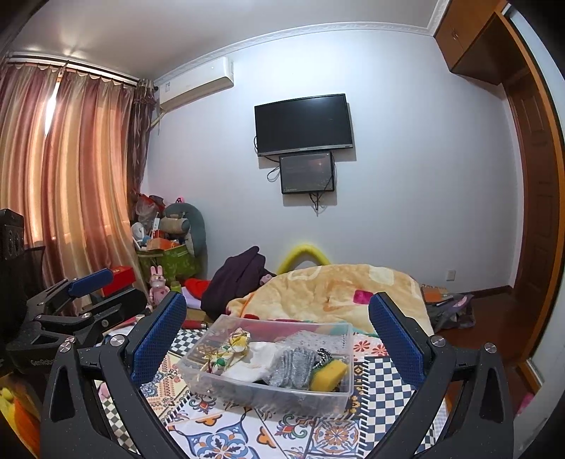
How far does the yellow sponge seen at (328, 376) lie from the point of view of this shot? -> Around 0.24m
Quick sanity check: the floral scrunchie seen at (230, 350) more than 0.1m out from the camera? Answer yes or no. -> Yes
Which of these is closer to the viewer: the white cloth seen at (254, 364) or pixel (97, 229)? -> The white cloth seen at (254, 364)
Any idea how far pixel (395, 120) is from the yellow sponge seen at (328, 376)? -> Around 1.72m
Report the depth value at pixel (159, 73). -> Around 1.65m
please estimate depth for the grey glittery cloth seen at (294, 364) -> Around 0.26m
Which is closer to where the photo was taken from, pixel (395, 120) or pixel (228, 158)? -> Pixel (395, 120)
